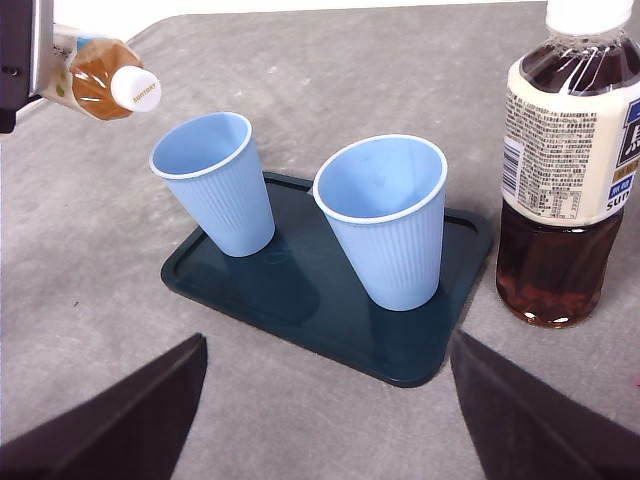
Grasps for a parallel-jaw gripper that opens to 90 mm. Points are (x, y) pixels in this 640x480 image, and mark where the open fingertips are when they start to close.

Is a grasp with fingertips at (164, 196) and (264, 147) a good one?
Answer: Yes

